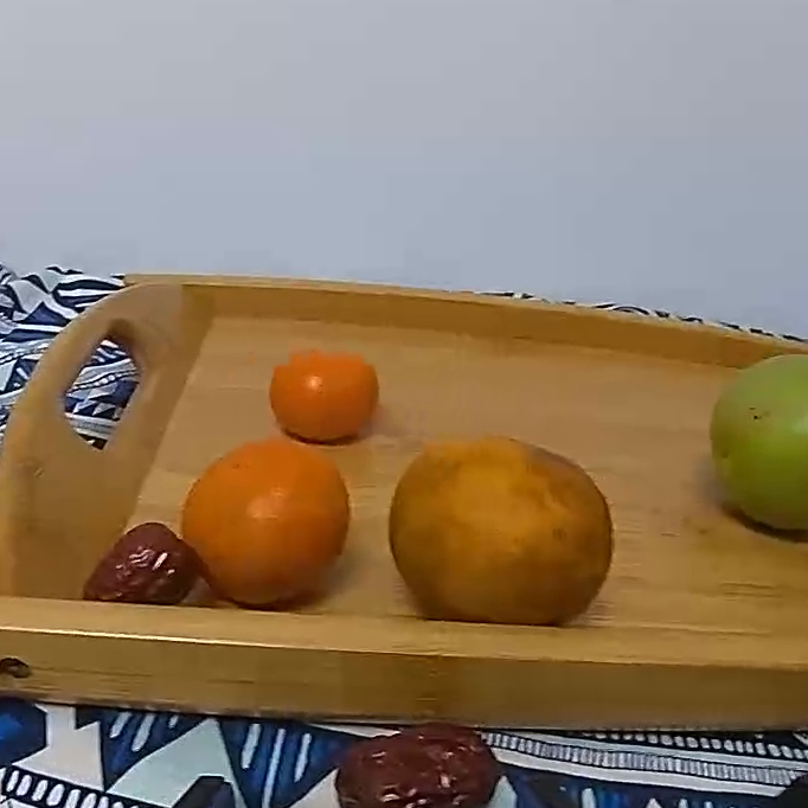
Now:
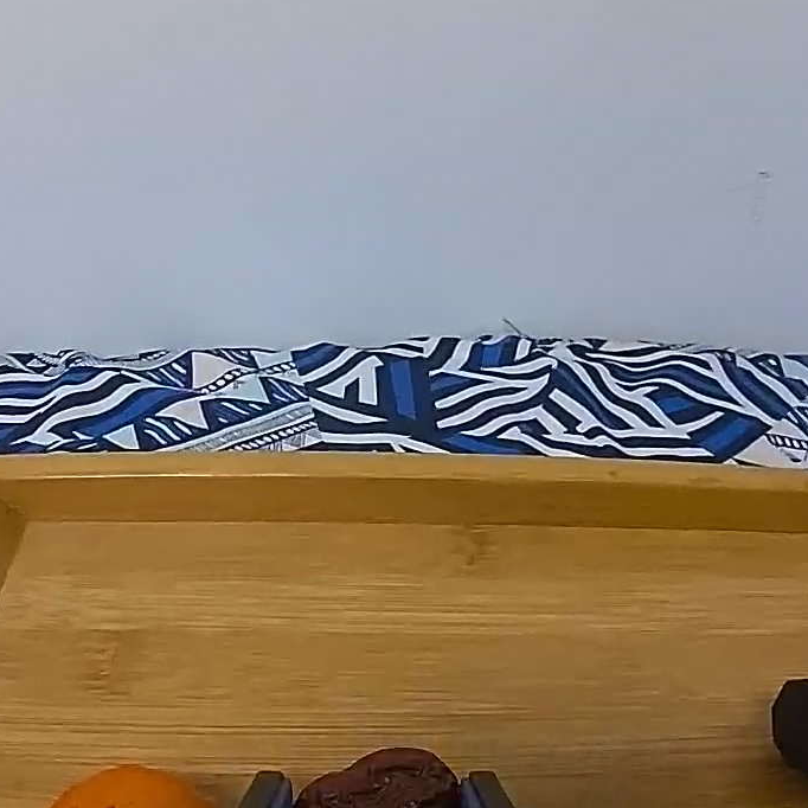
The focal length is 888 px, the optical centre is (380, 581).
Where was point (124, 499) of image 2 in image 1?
[280, 304]
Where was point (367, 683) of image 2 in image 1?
[443, 380]
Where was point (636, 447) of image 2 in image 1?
hidden
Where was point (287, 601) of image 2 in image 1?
[391, 351]
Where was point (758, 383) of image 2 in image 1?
hidden
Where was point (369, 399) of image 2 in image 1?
hidden
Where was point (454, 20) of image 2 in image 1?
[483, 74]
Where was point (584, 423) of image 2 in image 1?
hidden
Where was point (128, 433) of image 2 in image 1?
hidden
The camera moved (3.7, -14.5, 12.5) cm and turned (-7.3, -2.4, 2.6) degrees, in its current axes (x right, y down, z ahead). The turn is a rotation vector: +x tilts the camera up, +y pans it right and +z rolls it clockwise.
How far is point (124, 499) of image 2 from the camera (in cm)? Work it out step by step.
In image 1: (280, 304)
Lens distortion: too large to triangulate
Depth by eye ~ 23.5 cm
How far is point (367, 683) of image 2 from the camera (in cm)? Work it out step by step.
In image 1: (443, 380)
Lens distortion: small
Corrected for the turn = (443, 380) rotated by (7.3, 2.4, -2.6) degrees = (471, 252)
Parallax in y = 252 - 683 = -431 px
Pixels from centre = 252 - 581 = -329 px
Depth = (focal length * move down - pixels from centre * move ahead) / parallax = (888 * (-14.5) - (-329) * 12.5) / (-431) = (-12876 - (-4112.5)) / (-431) = -8763.5 / (-431) = 20.3 cm
